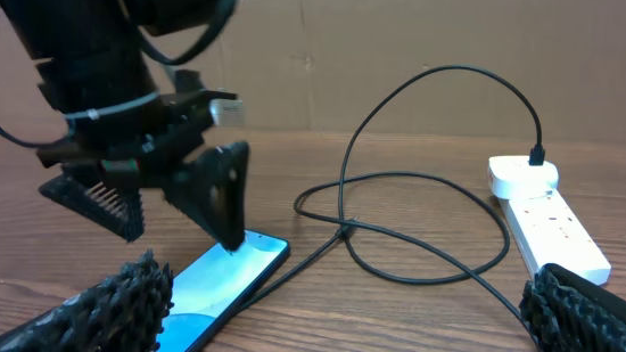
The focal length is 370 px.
* **range to the phone at x=217, y=283 from gripper tips:** 27.1 cm
